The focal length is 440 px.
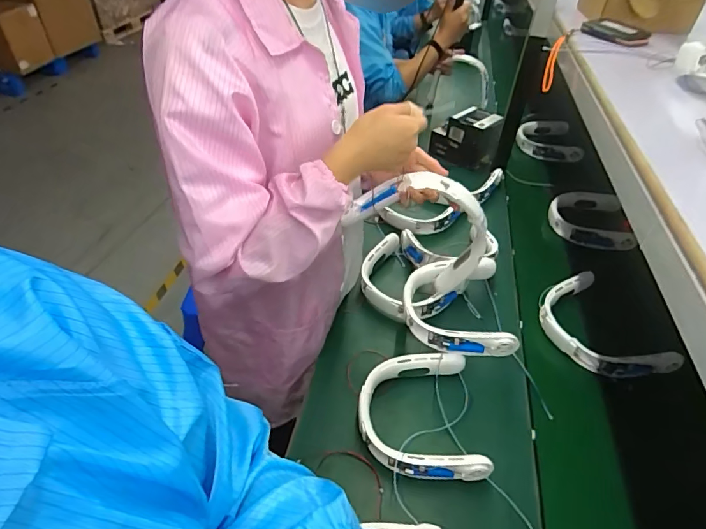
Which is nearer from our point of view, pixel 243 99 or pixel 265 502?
pixel 265 502

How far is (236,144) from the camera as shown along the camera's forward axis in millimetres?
491

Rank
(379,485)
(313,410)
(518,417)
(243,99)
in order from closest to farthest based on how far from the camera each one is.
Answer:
(243,99)
(379,485)
(518,417)
(313,410)

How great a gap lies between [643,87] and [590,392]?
569 mm

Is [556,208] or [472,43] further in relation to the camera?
[472,43]

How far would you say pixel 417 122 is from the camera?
0.554m

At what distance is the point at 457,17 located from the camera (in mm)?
1386

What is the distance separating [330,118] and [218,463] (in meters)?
0.449

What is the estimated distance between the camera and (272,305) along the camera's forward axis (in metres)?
0.723

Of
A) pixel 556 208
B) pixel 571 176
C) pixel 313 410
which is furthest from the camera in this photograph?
pixel 571 176

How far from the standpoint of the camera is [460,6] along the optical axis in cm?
134.8

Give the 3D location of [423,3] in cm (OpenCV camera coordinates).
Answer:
(33.3, -124.1, 207.4)

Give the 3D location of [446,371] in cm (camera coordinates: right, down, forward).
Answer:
(17.9, 20.5, 83.3)

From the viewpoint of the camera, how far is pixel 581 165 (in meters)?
1.436

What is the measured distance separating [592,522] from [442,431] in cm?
29.8

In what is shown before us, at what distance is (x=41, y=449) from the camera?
180 millimetres

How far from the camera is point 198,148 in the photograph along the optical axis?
0.464 meters

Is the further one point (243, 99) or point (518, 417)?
point (518, 417)

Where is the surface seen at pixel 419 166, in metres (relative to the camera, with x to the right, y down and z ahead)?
(0.108, -0.161, 0.712)

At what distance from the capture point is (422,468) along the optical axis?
680mm

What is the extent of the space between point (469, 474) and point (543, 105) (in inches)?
52.28

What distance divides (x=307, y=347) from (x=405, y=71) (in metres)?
1.210

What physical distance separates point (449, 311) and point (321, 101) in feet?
1.973
